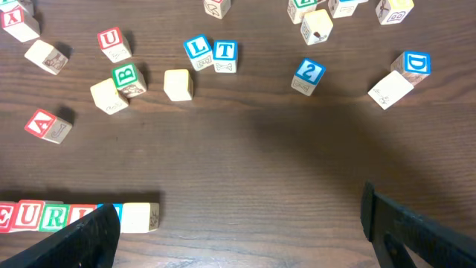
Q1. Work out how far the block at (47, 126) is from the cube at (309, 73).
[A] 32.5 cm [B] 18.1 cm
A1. [A]

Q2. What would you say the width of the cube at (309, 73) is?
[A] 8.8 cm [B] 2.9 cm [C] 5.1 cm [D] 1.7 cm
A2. [B]

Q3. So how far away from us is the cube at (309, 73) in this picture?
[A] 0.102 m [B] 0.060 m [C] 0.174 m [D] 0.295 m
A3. [D]

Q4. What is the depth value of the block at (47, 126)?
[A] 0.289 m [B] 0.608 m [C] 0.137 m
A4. [A]

